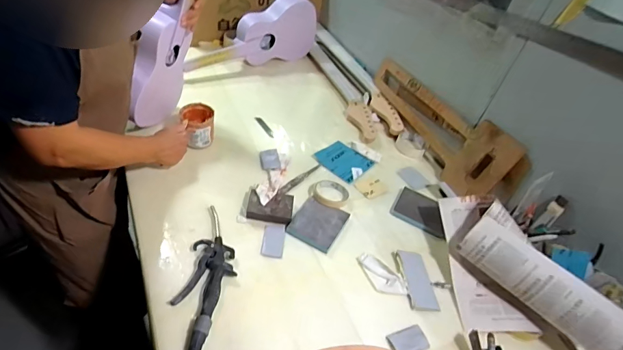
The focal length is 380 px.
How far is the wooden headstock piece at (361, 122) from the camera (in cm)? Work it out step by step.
Endpoints: (348, 102), (374, 140)
True size ≈ 13.1 cm
Size in the image = sqrt((374 - 348)^2 + (140 - 102)^2) = 46 px
Distance from the camera = focal length * true size / size in the image = 380 * 13.1 / 46 = 108.2 cm
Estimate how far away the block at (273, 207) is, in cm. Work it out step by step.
Endpoints: (246, 202), (292, 211)
True size ≈ 10.1 cm
Size in the image = sqrt((292 - 246)^2 + (211 - 202)^2) = 47 px
Distance from the camera = focal length * true size / size in the image = 380 * 10.1 / 47 = 81.7 cm
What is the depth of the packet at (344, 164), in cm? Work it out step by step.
Endpoints: (313, 154), (375, 163)
True size ≈ 16.0 cm
Size in the image = sqrt((375 - 313)^2 + (163 - 154)^2) = 63 px
Distance from the camera = focal length * true size / size in the image = 380 * 16.0 / 63 = 96.5 cm
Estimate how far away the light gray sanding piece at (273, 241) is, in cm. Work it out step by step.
Endpoints: (275, 224), (270, 257)
True size ≈ 6.9 cm
Size in the image = sqrt((275 - 270)^2 + (257 - 224)^2) = 33 px
Distance from the camera = focal length * true size / size in the image = 380 * 6.9 / 33 = 79.5 cm
